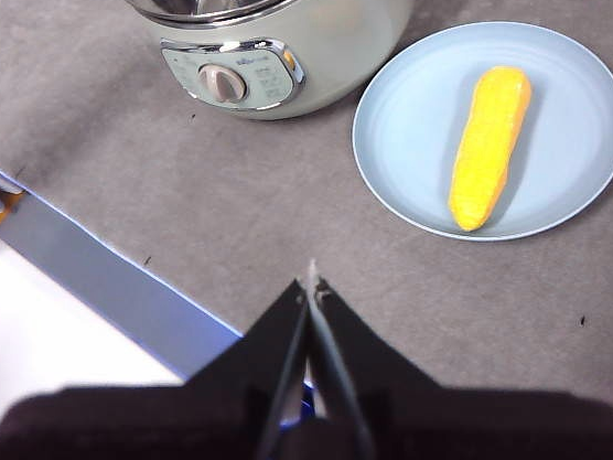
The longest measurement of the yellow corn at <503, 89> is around 0.129 metres.
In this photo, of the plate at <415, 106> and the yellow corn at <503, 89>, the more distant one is the plate.
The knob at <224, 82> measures 0.037 metres across.
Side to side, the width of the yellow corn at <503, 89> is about 0.035 metres.
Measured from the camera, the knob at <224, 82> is 0.385 metres away.
